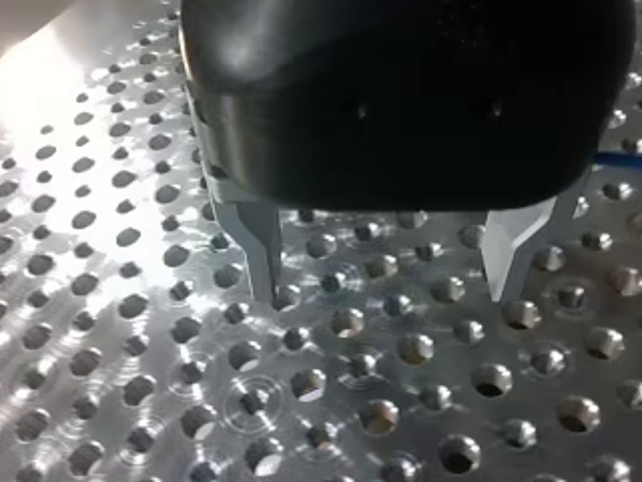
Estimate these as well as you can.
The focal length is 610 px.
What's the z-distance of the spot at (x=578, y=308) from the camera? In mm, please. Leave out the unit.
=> 153
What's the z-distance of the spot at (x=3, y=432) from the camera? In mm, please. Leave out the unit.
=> 161
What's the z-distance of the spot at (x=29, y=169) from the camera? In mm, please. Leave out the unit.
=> 229
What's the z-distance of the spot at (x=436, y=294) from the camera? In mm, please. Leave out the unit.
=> 163
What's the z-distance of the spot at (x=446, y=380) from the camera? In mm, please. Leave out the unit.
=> 147
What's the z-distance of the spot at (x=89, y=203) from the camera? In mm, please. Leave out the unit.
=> 212
